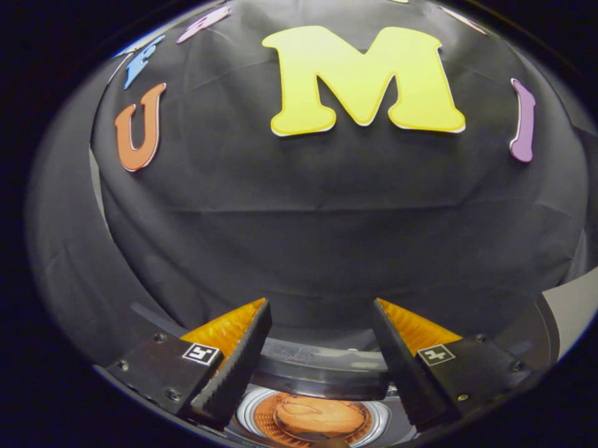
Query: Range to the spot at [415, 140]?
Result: Maybe 28.1cm.
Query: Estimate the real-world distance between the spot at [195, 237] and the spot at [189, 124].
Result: Roughly 36.8cm.
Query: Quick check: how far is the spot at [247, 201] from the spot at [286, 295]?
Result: Approximately 35.5cm.
